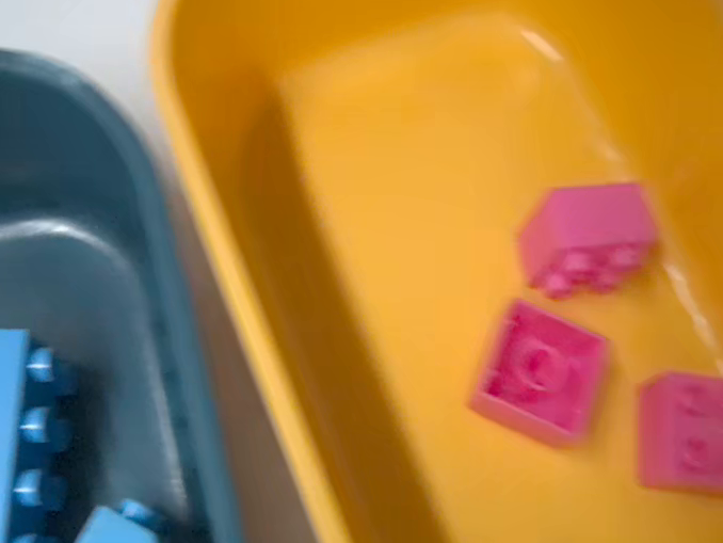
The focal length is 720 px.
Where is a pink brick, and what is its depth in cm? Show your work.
Location: (548, 360)
Edges: (519, 431), (566, 322)
Size in pixels = √((566 − 519)² + (431 − 322)²) = 119 px
Physical size ≈ 3.5 cm
Distance = focal length × physical size / size in pixels = 720 × 3.5 / 119 = 21.2 cm
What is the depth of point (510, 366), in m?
0.22
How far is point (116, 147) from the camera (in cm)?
18.2
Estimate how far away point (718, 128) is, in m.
0.22
